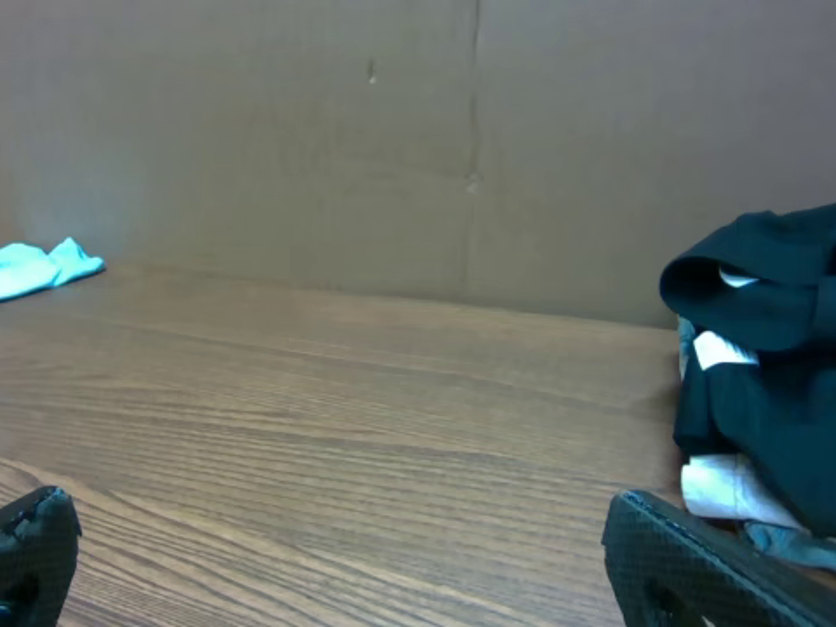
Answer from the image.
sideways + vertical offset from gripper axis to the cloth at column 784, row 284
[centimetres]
28.5 cm right; 6.3 cm down.
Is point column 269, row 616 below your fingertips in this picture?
Yes.
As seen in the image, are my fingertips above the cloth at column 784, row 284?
No.
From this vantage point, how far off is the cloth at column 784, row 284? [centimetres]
Around 36.0 cm.
